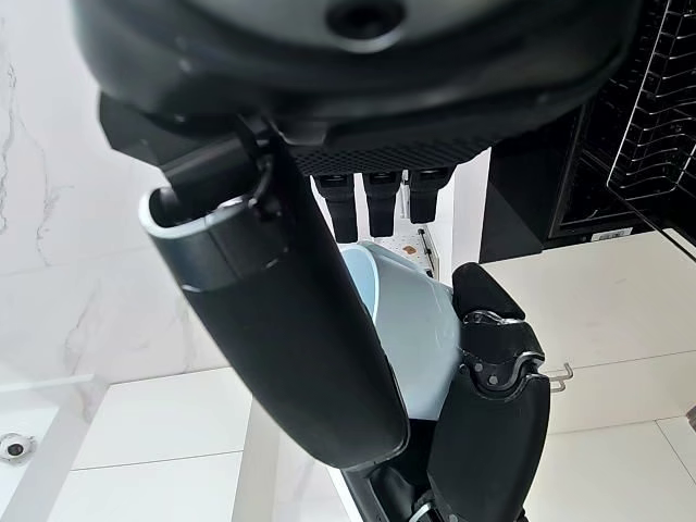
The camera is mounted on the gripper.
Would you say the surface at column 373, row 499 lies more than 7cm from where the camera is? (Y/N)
Y.

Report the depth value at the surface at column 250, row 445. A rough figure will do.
87cm.

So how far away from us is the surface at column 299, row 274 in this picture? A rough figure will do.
6cm.

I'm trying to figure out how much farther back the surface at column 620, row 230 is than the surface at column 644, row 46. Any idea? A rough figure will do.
14cm.

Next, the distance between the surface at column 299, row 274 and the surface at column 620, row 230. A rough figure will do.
59cm.

